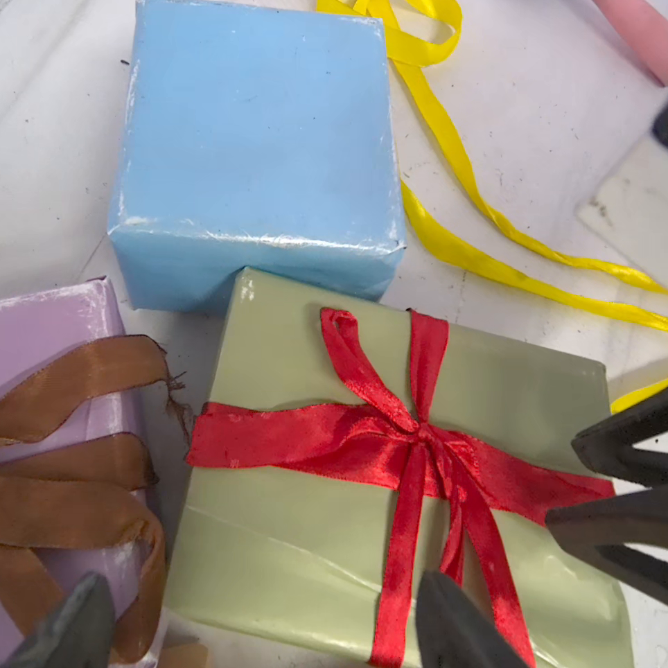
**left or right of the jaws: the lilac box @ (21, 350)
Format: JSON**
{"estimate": "left"}

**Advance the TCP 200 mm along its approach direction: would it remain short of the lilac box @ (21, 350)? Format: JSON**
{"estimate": false}

